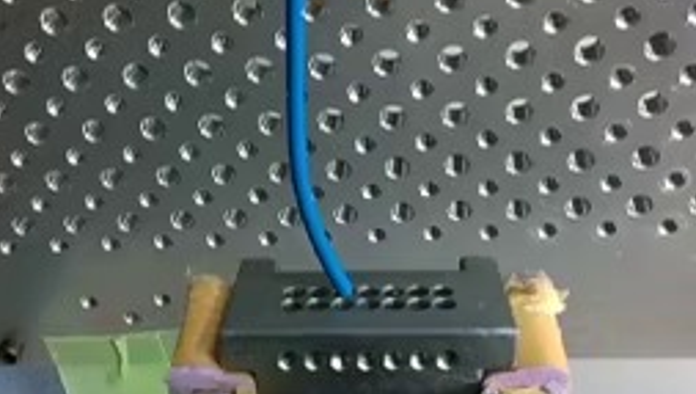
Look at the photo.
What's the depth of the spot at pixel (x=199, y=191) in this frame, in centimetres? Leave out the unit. 29
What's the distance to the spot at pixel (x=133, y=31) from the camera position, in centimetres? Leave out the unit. 25
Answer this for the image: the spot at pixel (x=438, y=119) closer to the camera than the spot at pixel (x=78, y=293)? Yes
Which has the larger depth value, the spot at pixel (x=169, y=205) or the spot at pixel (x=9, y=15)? spot at pixel (x=169, y=205)
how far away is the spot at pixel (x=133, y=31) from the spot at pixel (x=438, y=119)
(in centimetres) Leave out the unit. 10
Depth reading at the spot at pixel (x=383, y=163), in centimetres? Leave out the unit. 28
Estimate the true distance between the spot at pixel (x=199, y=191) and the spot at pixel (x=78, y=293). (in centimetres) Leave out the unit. 8
